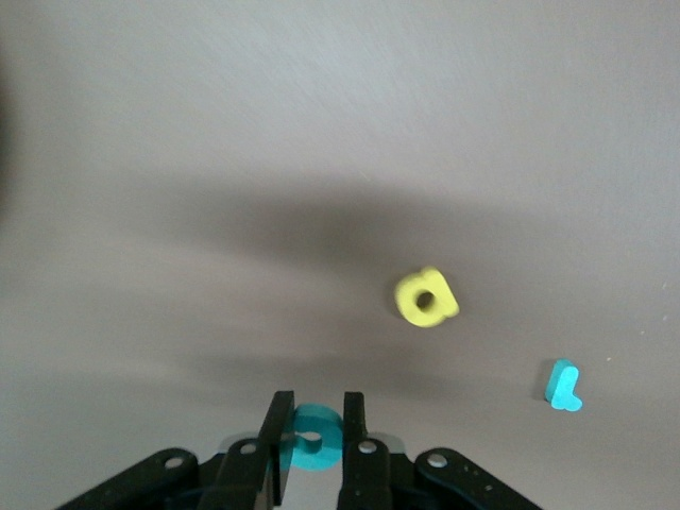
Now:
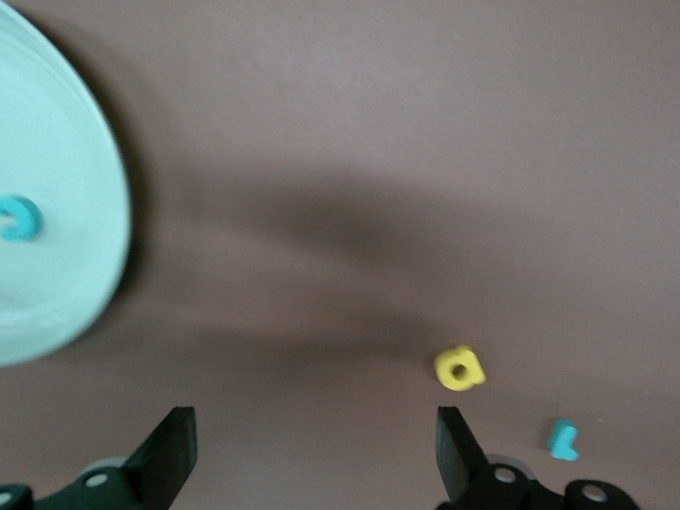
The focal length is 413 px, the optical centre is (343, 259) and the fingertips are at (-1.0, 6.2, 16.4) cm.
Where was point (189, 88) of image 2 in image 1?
out of view
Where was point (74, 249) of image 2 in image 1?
out of view
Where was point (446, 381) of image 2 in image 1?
[409, 314]
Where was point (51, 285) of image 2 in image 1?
out of view
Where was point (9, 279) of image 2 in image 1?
out of view
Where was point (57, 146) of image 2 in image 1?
out of view
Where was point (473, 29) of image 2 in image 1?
out of view
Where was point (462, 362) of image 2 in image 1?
[430, 288]
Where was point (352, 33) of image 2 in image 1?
out of view
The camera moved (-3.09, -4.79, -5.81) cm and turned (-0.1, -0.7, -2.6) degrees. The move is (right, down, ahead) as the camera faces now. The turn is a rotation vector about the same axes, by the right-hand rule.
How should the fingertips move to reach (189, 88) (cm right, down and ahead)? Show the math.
Match in image 1: out of view, so can't triangulate
Depth ≈ 21.1 cm
Right of the camera = (x - centre x) * depth / focal length = (189 - 343) * 21.1 / 413 = -7.9 cm
Down from the camera = (y - centre y) * depth / focal length = (88 - 259) * 21.1 / 413 = -8.7 cm
Offset = (right, down, depth) - fingertips = (-7.9, -8.7, 21.1) - (-1.0, 6.2, 16.4) = (-6.9, -14.9, 4.7) cm
Would the fingertips close on that exact spot? no
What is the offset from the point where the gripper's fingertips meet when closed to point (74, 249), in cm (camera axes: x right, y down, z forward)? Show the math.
Match in image 1: out of view, so can't triangulate
Depth ≈ 22.7 cm
Right of the camera = (x - centre x) * depth / focal length = (74 - 343) * 22.7 / 413 = -14.8 cm
Down from the camera = (y - centre y) * depth / focal length = (249 - 259) * 22.7 / 413 = -0.5 cm
Offset = (right, down, depth) - fingertips = (-14.8, -0.5, 22.7) - (-1.0, 6.2, 16.4) = (-13.8, -6.7, 6.3) cm
Would the fingertips close on that exact spot? no
